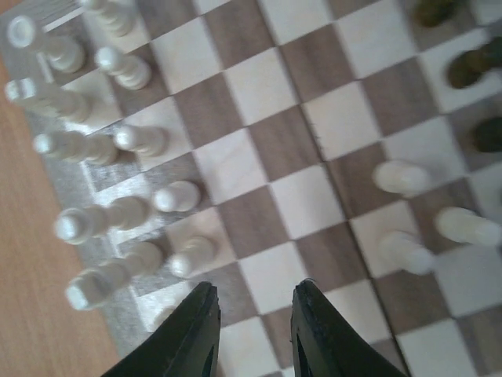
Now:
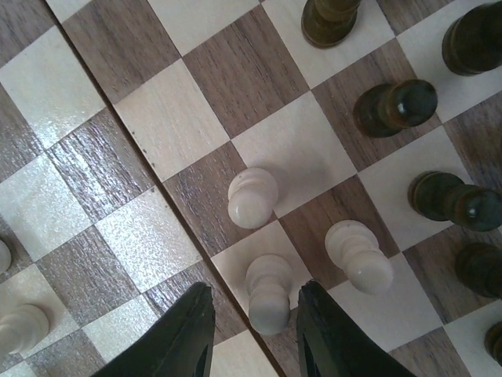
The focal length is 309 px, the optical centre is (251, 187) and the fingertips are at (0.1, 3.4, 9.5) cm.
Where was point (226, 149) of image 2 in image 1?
[377, 145]
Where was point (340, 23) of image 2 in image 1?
[475, 74]
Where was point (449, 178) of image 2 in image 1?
out of view
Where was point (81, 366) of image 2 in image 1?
[229, 291]
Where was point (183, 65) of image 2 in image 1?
[358, 85]
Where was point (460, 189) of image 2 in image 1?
out of view
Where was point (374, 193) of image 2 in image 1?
[478, 191]
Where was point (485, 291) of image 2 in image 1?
out of view
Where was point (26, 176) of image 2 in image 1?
[227, 142]
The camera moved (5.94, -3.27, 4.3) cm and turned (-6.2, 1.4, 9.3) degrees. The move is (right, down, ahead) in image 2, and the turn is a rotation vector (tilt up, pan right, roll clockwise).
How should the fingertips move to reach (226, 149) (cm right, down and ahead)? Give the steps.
In image 1: (377, 145)
Lens distortion: small
With the camera's turn undone = (377, 145) rotated by (6.2, -1.4, -9.3) degrees = (360, 91)
Disparity in x = 360 - 226 = 134 px
Pixels from centre = 360 - 251 = 109 px
Depth = (focal length * move right - pixels from centre * move ahead) / disparity = (309 * 5.94 - 109 * 4.3) / 134 = (1835.46 - 468.7) / 134 = 1366.76 / 134 = 10.2 cm
Right of the camera = (x - centre x) * depth / focal length = (226 - 251) * 10.2 / 309 = -0.8 cm
Down from the camera = (y - centre y) * depth / focal length = (149 - 187) * 10.2 / 309 = -1.3 cm
From the fingertips = (right, down, depth) - fingertips = (-0.8, -1.3, 10.2) - (0.1, 3.4, 9.5) = (-0.9, -4.7, 0.7) cm
Between the fingers? no
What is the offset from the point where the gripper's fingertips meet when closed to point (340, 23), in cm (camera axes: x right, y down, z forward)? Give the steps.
In image 1: (475, 74)
Lens distortion: small
With the camera's turn undone = (475, 74) rotated by (6.2, -1.4, -9.3) degrees = (451, 1)
Disparity in x = 451 - 340 = 111 px
Pixels from centre = 451 - 251 = 200 px
Depth = (focal length * move right - pixels from centre * move ahead) / disparity = (309 * 5.94 - 200 * 4.3) / 111 = (1835.46 - 860) / 111 = 975.46 / 111 = 8.8 cm
Right of the camera = (x - centre x) * depth / focal length = (340 - 251) * 8.8 / 309 = 2.5 cm
Down from the camera = (y - centre y) * depth / focal length = (23 - 187) * 8.8 / 309 = -4.7 cm
From the fingertips = (right, down, depth) - fingertips = (2.5, -4.7, 8.8) - (0.1, 3.4, 9.5) = (2.4, -8.1, -0.7) cm
Between the fingers? no
